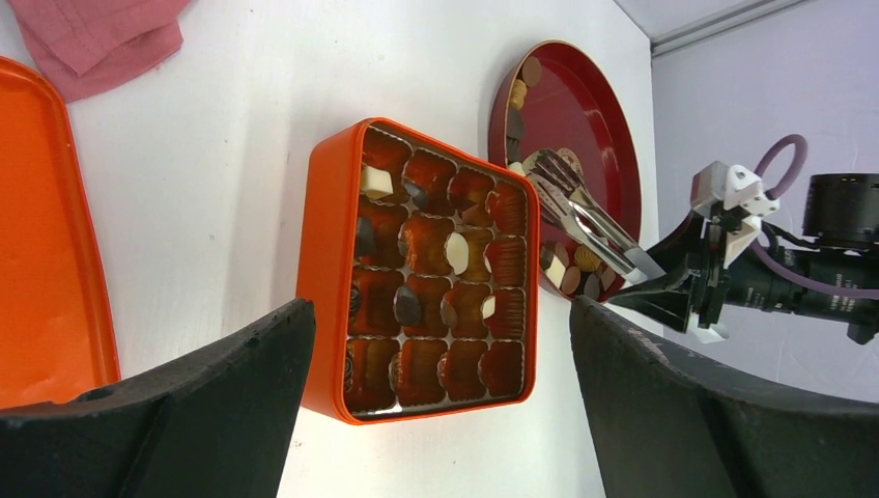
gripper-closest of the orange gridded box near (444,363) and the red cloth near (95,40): the orange gridded box
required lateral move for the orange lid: left
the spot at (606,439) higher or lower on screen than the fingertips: lower
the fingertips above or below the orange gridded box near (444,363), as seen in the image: above
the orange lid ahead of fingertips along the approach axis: 0.9 cm
